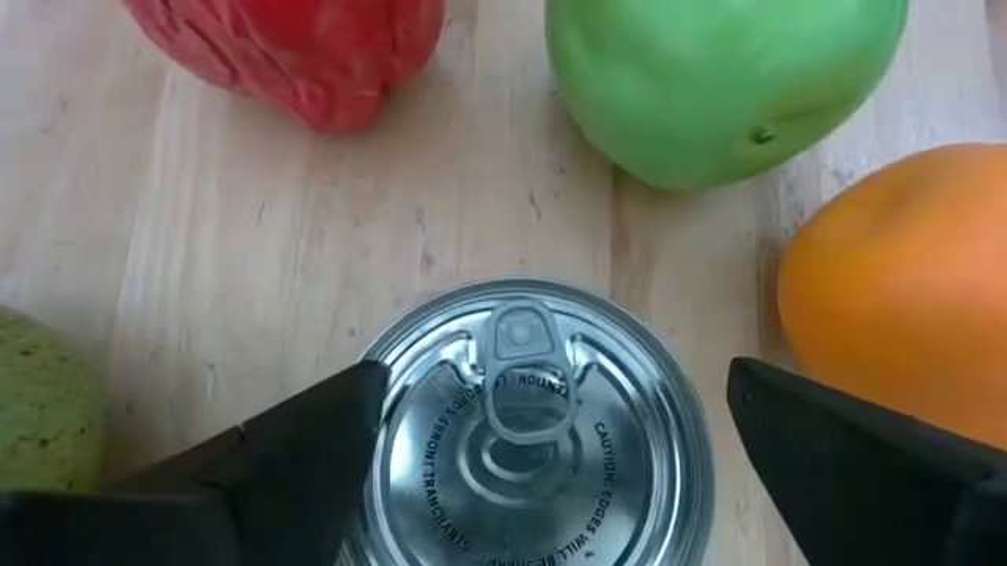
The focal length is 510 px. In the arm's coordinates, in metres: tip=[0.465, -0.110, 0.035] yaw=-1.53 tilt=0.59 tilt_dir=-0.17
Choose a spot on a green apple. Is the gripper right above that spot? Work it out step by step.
Green apple: pixel (724, 79)
Spot straight below the gripper: (539, 380)
Offset right in the picture ≈ 0.029 m
Offset up in the picture ≈ 0.056 m
Picture right, in the arm's axes = (cos(yaw), sin(yaw)) = (cos(-1.53), sin(-1.53)) = (0.041, -0.999)
Picture up, in the arm's axes = (-sin(yaw), cos(yaw)) = (0.999, 0.041)
Move = offset right * picture right + offset up * picture up = 0.029 * (0.041, -0.999) + 0.056 * (0.999, 0.041) = (0.057, -0.027) m
Goal = tip + move = (0.465, -0.110) + (0.057, -0.027) = (0.522, -0.137) m
Length of the move = sqrt(0.057^2 + (-0.027)^2) = 0.063 m
Lined up (within 0.02 m)? 0.063 >= 0.02, so no
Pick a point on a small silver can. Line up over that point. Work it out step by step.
Small silver can: pixel (520, 433)
Spot straight below the gripper: (539, 380)
Offset right in the picture ≈ -0.005 m
Offset up in the picture ≈ -0.013 m
Picture right, in the arm's axes = (cos(yaw), sin(yaw)) = (cos(-1.53), sin(-1.53)) = (0.041, -0.999)
Picture up, in the arm's axes = (-sin(yaw), cos(yaw)) = (0.999, 0.041)
Move = offset right * picture right + offset up * picture up = -0.005 * (0.041, -0.999) + (-0.013) * (0.999, 0.041) = (-0.013, 0.004) m
Goal = tip + move = (0.465, -0.110) + (-0.013, 0.004) = (0.452, -0.106) m
Length of the move = sqrt((-0.013)^2 + 0.004^2) = 0.014 m
Already lined up (within 0.02 m)? 0.014 < 0.02, so yes
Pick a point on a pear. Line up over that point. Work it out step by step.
Pear: pixel (40, 411)
Spot straight below the gripper: (539, 380)
Offset right in the picture ≈ -0.097 m
Offset up in the picture ≈ -0.008 m
Picture right, in the arm's axes = (cos(yaw), sin(yaw)) = (cos(-1.53), sin(-1.53)) = (0.041, -0.999)
Picture up, in the arm's axes = (-sin(yaw), cos(yaw)) = (0.999, 0.041)
Move = offset right * picture right + offset up * picture up = -0.097 * (0.041, -0.999) + (-0.008) * (0.999, 0.041) = (-0.012, 0.097) m
Goal = tip + move = (0.465, -0.110) + (-0.012, 0.097) = (0.453, -0.013) m
Length of the move = sqrt((-0.012)^2 + 0.097^2) = 0.098 m
Already lined up (within 0.02 m)? 0.098 >= 0.02, so no
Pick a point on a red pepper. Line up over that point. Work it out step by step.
Red pepper: pixel (301, 49)
Spot straight below the gripper: (539, 380)
Offset right in the picture ≈ -0.054 m
Offset up in the picture ≈ 0.061 m
Picture right, in the arm's axes = (cos(yaw), sin(yaw)) = (cos(-1.53), sin(-1.53)) = (0.041, -0.999)
Picture up, in the arm's axes = (-sin(yaw), cos(yaw)) = (0.999, 0.041)
Move = offset right * picture right + offset up * picture up = -0.054 * (0.041, -0.999) + 0.061 * (0.999, 0.041) = (0.059, 0.056) m
Goal = tip + move = (0.465, -0.110) + (0.059, 0.056) = (0.524, -0.054) m
Length of the move = sqrt(0.059^2 + 0.056^2) = 0.081 m
Already lined up (within 0.02 m)? 0.081 >= 0.02, so no
